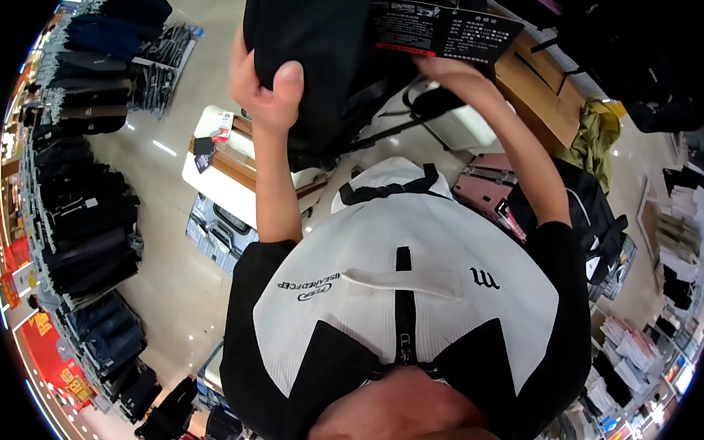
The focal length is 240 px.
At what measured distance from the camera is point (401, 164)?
61.3cm

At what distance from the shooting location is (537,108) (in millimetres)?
736

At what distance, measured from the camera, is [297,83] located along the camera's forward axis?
14.4cm

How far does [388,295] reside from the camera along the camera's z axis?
205mm

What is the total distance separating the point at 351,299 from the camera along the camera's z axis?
0.21 m

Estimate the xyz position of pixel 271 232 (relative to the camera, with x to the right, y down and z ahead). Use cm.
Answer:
(-12.0, 1.9, 34.5)

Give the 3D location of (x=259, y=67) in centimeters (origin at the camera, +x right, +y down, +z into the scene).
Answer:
(-6.5, -10.7, 13.5)

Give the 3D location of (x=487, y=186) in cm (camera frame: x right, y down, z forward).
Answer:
(61.1, -15.3, 95.6)

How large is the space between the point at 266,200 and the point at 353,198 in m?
0.17

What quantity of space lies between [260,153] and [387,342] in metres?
0.23

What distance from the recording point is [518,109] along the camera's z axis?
792 mm

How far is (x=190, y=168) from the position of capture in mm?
775

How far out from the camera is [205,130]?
71.2 centimetres

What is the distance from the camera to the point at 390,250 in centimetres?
27.0
